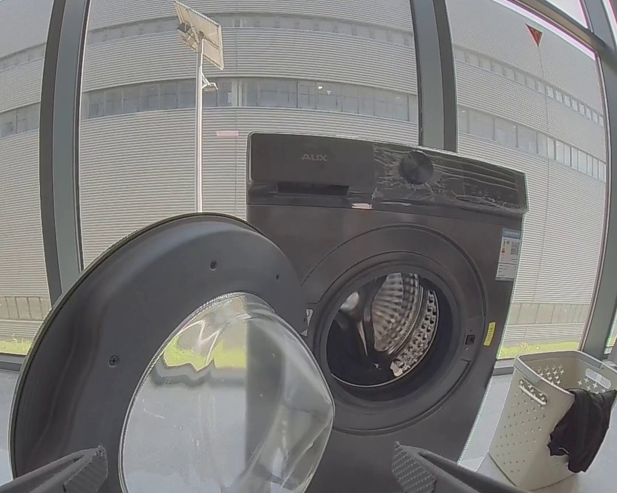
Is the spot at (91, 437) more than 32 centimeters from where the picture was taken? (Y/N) N
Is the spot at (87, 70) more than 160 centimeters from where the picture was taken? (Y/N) N
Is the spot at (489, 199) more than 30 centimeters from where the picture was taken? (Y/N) Y
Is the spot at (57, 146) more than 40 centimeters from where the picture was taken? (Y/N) Y
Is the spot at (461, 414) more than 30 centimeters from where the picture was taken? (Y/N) Y
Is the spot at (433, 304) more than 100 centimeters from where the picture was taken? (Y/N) N
